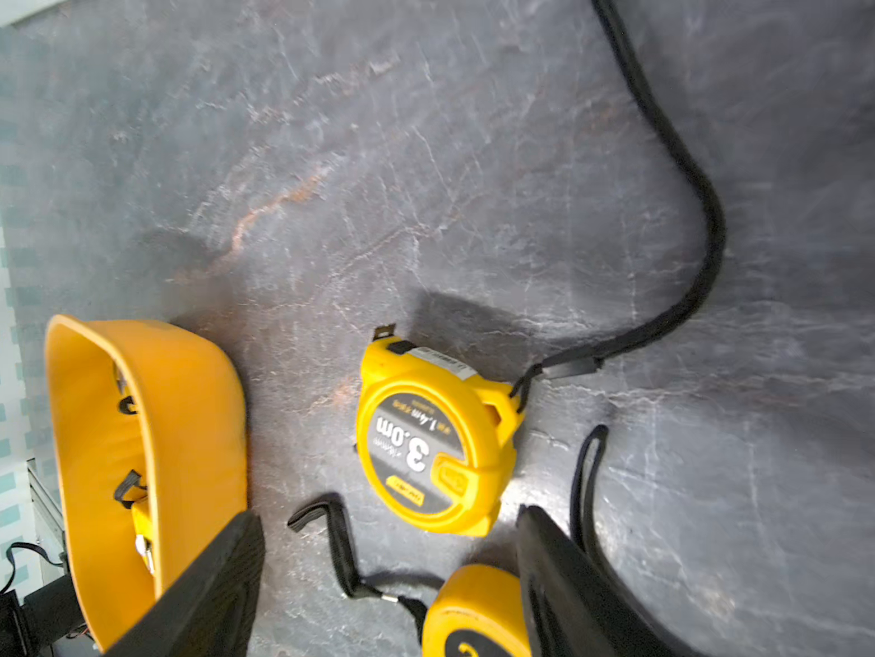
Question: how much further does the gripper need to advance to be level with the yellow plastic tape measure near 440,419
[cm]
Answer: 3.9 cm

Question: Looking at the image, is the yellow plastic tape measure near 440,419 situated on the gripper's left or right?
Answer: right

